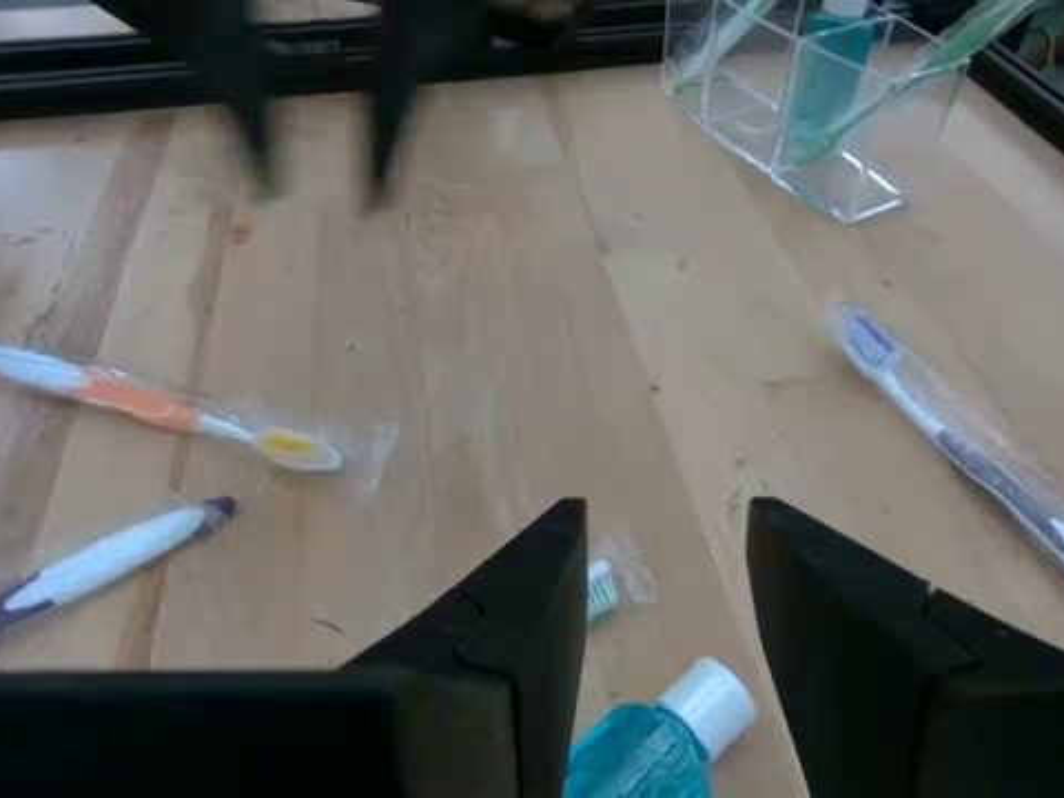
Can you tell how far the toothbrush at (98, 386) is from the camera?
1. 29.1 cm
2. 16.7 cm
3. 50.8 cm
1
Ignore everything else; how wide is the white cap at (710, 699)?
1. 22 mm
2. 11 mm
1
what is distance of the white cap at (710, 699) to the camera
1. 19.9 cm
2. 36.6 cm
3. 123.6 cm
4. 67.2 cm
1
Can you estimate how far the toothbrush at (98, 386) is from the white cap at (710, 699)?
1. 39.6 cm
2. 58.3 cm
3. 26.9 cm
3
